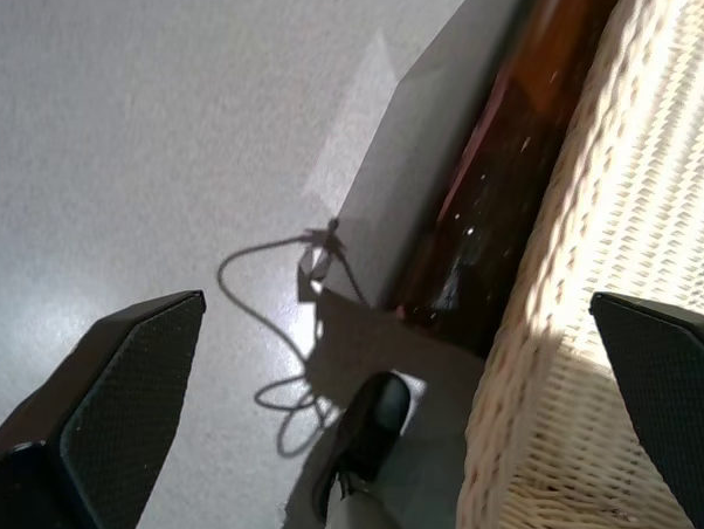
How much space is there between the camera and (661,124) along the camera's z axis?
0.229 meters

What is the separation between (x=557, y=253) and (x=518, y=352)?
4.2 centimetres

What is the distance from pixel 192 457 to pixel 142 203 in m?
0.322

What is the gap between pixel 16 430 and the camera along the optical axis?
0.062m

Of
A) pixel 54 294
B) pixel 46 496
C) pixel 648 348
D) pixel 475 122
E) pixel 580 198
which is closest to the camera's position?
pixel 46 496

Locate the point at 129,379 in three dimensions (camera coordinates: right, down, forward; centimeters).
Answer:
(-3.9, 2.0, 8.0)

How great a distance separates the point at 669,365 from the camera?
0.080 meters

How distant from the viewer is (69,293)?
56.8 centimetres

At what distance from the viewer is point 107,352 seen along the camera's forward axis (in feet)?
0.253

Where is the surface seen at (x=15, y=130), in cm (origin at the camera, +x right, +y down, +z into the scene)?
(-42.8, -17.1, 57.0)

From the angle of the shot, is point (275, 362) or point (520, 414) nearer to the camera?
point (520, 414)

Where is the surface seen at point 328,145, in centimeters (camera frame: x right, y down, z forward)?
(-3.1, -15.1, 58.1)

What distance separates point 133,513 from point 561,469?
0.210 m

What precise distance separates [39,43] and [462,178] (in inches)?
24.38

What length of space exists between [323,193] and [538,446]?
419 mm

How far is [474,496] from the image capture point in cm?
17.5

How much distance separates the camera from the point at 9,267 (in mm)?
565

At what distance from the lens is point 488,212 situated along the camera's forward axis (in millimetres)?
224

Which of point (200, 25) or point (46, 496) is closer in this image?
point (46, 496)

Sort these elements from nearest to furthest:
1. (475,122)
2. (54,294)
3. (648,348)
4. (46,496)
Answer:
(46,496) < (648,348) < (475,122) < (54,294)

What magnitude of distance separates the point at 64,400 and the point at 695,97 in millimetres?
291

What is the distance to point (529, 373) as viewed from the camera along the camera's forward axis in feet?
0.588

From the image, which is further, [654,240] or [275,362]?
[275,362]
